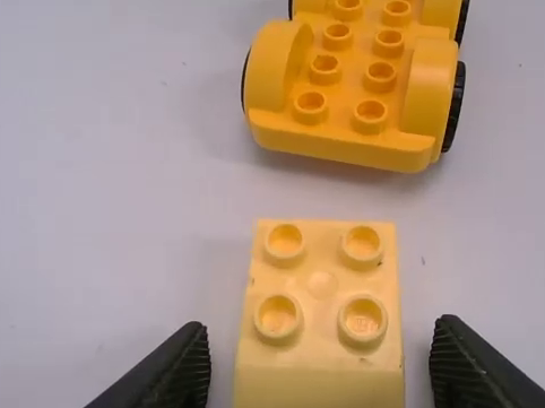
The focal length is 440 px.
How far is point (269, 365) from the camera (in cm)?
8.5
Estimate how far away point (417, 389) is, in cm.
9.9
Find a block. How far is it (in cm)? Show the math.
Pixel: (320, 356)
Edges: (241, 335), (400, 335)
Span in the image = 400 - 241 = 159 px
True span ~ 3.2 cm
Distance = focal length * true span / span in the image = 440 * 3.2 / 159 = 8.9 cm
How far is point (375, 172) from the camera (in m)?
0.135
